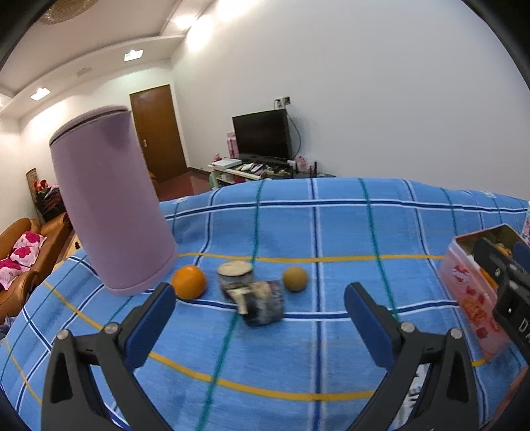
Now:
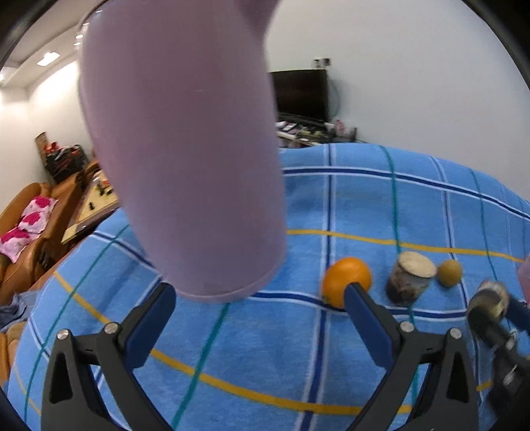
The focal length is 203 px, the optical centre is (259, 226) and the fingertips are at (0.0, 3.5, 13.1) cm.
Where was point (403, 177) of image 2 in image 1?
[267, 204]
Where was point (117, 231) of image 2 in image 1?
[83, 255]
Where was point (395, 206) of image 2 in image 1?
[256, 228]
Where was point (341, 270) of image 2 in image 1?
[180, 273]
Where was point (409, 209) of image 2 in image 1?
[269, 229]
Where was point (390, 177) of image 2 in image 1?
[255, 206]
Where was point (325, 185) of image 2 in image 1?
[206, 220]
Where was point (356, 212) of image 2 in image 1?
[226, 238]
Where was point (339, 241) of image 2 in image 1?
[205, 259]
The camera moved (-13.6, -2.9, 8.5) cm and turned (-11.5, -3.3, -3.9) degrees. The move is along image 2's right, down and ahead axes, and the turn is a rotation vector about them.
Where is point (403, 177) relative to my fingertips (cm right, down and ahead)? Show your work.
Match in image 1: (267, 204)
Lens distortion: too large to triangulate
Depth by eye ≈ 18.8 cm
Right of the camera ≈ 16.8 cm
Down from the camera ≈ -5.8 cm
From the fingertips = (right, down, depth) - fingertips = (16.8, -5.8, 18.8) - (0.0, 3.5, 13.1) = (16.8, -9.3, 5.7) cm
Between the fingers? no
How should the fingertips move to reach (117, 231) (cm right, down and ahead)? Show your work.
Match in image 1: (83, 255)
Lens distortion: too large to triangulate
Depth by eye ≈ 20.1 cm
Right of the camera ≈ -17.1 cm
Down from the camera ≈ 0.5 cm
From the fingertips = (right, down, depth) - fingertips = (-17.1, 0.5, 20.1) - (0.0, 3.5, 13.1) = (-17.1, -3.0, 7.0) cm
Between the fingers? no
